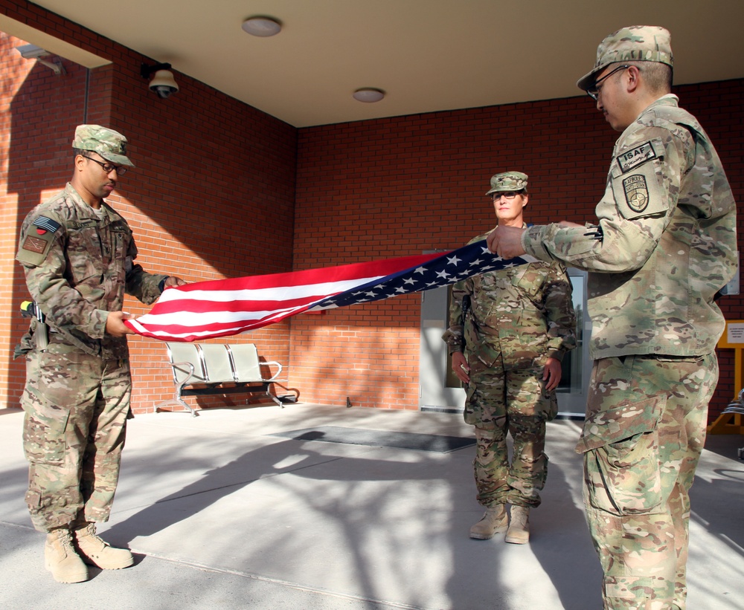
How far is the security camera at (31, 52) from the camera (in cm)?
784.4
